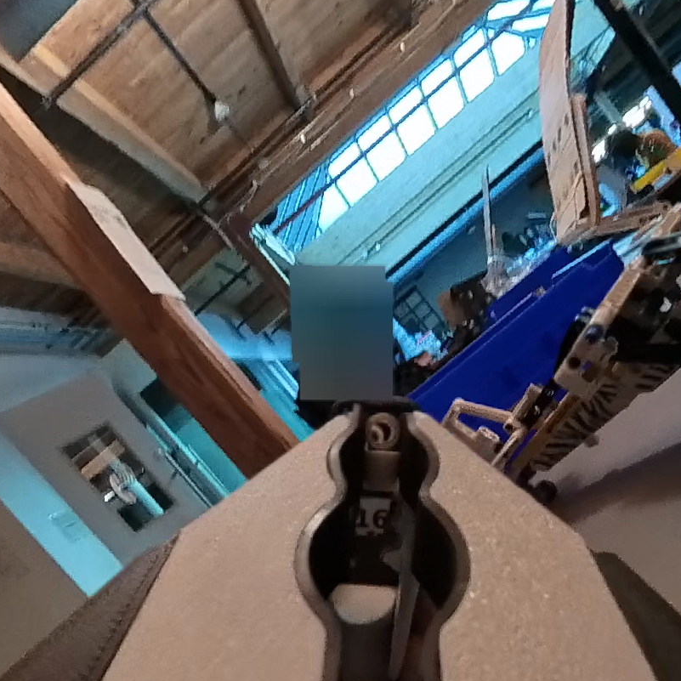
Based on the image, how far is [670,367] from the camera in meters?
0.357

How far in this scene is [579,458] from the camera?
475 millimetres

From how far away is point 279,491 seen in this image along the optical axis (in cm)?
10.3

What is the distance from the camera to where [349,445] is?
118 millimetres
